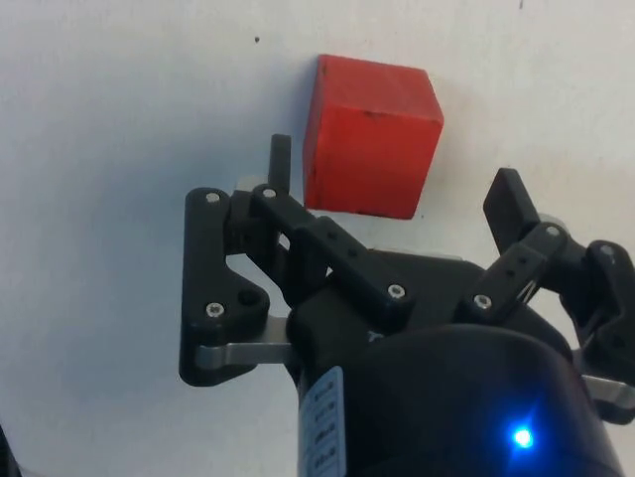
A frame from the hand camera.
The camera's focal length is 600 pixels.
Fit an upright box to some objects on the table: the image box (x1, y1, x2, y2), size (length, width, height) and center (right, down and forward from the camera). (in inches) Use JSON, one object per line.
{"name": "red cube", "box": [303, 55, 444, 219], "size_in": [2.0, 2.0, 2.0], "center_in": [0.8, -1.8, 10.5]}

